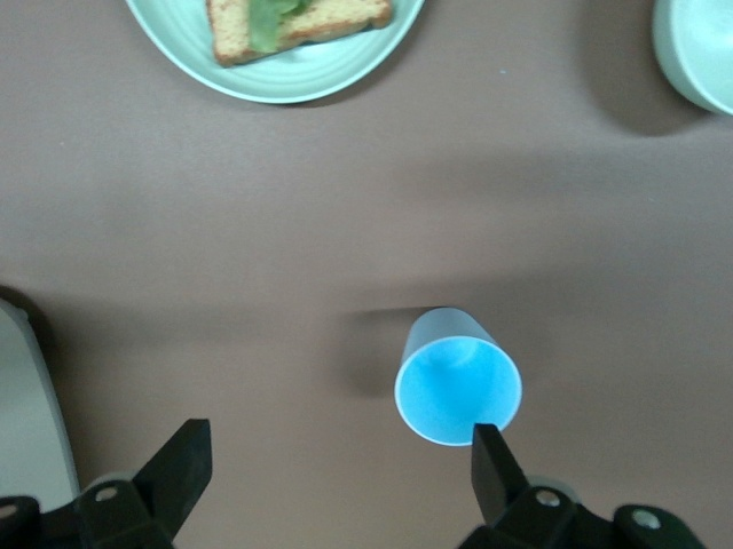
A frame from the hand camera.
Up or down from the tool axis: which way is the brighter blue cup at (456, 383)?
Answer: Down
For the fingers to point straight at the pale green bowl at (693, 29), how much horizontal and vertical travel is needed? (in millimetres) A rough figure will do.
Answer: Right: 215 mm and up: 210 mm
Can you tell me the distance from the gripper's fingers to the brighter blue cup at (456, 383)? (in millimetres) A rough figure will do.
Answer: Approximately 195 mm
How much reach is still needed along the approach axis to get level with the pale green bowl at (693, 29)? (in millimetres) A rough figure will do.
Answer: Approximately 134 mm
